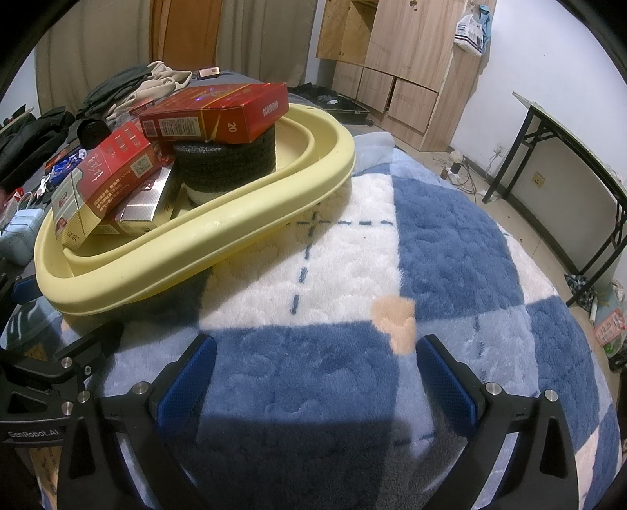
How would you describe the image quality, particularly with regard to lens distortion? The image is reasonably clear, but a wide-angle lens makes straight lines appear curved, especially near the edges.
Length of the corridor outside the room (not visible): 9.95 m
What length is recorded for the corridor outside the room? 9.95 m
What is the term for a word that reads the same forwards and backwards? A palindrome
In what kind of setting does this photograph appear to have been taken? An indoor room in a home
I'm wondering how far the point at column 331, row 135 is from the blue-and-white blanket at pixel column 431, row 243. 0.112 m.
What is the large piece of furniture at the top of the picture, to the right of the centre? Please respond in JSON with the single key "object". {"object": "wooden cabinet"}
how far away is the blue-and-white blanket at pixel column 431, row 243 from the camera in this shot 0.138 m.
